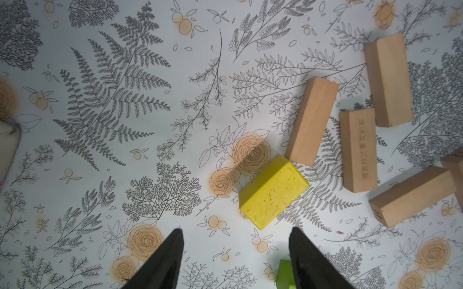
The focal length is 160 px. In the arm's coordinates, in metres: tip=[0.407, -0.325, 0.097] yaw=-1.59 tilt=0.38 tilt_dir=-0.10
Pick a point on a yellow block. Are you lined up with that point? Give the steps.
Yellow block: pixel (278, 185)
Where the gripper would land: (231, 187)
Gap right in the image ≈ 0.041 m
Gap up in the image ≈ 0.012 m
Image right, in the arm's axes = (cos(yaw), sin(yaw)) = (cos(-1.59), sin(-1.59)) = (-0.019, -1.000)
Image up, in the arm's axes = (-sin(yaw), cos(yaw)) = (1.000, -0.019)
Move = gap right · image right + gap up · image up = 0.041 · (-0.019, -1.000) + 0.012 · (1.000, -0.019) = (0.011, -0.041) m
Target = tip + move = (0.407, -0.325) + (0.011, -0.041) = (0.418, -0.366) m
Length of the move = √(0.011² + (-0.041)²) = 0.042 m
Lined up (within 0.02 m)? 0.042 ≥ 0.02, so no
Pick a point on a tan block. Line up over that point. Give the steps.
Tan block: pixel (320, 92)
Where the gripper would land: (231, 187)
Gap right in the image ≈ 0.080 m
Gap up in the image ≈ 0.088 m
Image right, in the arm's axes = (cos(yaw), sin(yaw)) = (cos(-1.59), sin(-1.59)) = (-0.019, -1.000)
Image up, in the arm's axes = (-sin(yaw), cos(yaw)) = (1.000, -0.019)
Move = gap right · image right + gap up · image up = 0.080 · (-0.019, -1.000) + 0.088 · (1.000, -0.019) = (0.086, -0.082) m
Target = tip + move = (0.407, -0.325) + (0.086, -0.082) = (0.493, -0.407) m
Length of the move = √(0.086² + (-0.082)²) = 0.119 m
Lined up to begin with (within 0.02 m)? 0.119 ≥ 0.02, so no
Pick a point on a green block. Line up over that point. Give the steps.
Green block: pixel (285, 278)
Where the gripper would land: (231, 187)
Gap right in the image ≈ 0.055 m
Gap up in the image ≈ -0.088 m
Image right, in the arm's axes = (cos(yaw), sin(yaw)) = (cos(-1.59), sin(-1.59)) = (-0.019, -1.000)
Image up, in the arm's axes = (-sin(yaw), cos(yaw)) = (1.000, -0.019)
Move = gap right · image right + gap up · image up = 0.055 · (-0.019, -1.000) + (-0.088) · (1.000, -0.019) = (-0.089, -0.053) m
Target = tip + move = (0.407, -0.325) + (-0.089, -0.053) = (0.318, -0.378) m
Length of the move = √((-0.089)² + (-0.053)²) = 0.104 m
Lined up to begin with (within 0.02 m)? 0.104 ≥ 0.02, so no
